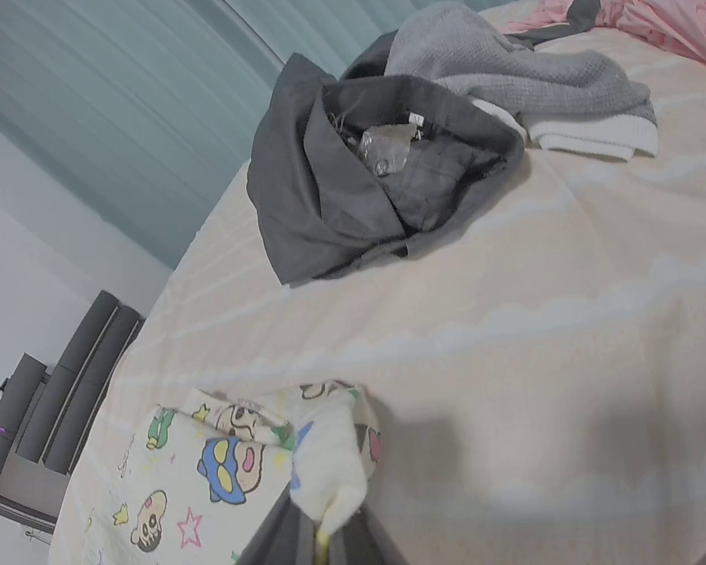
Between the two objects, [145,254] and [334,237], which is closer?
[334,237]

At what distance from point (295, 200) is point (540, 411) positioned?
0.195 m

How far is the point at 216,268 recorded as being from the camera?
0.452 m

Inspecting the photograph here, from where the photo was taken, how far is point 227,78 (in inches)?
45.71

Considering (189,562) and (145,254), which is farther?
(145,254)

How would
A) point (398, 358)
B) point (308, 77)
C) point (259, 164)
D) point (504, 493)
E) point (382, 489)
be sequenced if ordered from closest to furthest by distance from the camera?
1. point (504, 493)
2. point (382, 489)
3. point (398, 358)
4. point (308, 77)
5. point (259, 164)

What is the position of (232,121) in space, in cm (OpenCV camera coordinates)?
(-58.5, -84.0, 132.4)

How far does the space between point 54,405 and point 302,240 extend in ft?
6.395

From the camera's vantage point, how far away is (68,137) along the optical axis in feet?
3.970

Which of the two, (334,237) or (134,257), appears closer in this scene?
(334,237)

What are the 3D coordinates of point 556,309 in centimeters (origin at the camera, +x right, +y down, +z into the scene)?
(9.3, 1.0, 12.1)

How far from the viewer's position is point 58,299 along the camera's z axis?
1.319 m

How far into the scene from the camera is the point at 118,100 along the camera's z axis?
45.21 inches

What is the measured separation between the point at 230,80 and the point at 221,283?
1295 mm

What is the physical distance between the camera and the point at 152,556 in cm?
9.8

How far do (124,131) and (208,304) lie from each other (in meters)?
1.694

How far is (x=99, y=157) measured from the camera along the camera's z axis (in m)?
1.352

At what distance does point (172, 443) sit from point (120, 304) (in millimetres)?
2103

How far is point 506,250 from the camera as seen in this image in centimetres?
15.7

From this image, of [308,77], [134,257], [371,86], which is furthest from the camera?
[134,257]

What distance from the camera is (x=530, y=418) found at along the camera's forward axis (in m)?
0.098

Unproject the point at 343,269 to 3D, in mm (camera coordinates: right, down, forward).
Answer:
(-7, -11, 231)

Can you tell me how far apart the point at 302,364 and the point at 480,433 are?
0.396 feet
